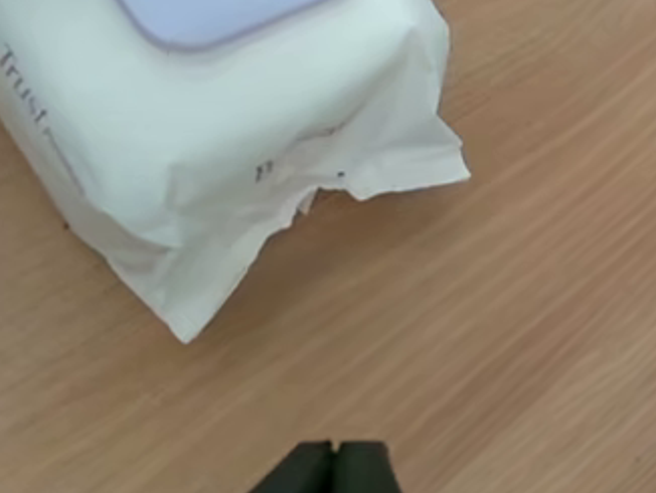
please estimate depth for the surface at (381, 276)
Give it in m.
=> 0.279 m
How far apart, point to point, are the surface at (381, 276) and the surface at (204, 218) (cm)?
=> 8.7 cm
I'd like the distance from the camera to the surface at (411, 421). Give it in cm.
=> 27.2 cm
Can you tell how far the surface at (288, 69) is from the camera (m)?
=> 0.205 m
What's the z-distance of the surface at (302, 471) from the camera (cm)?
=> 10.3 cm
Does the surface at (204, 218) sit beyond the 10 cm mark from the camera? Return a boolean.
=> True
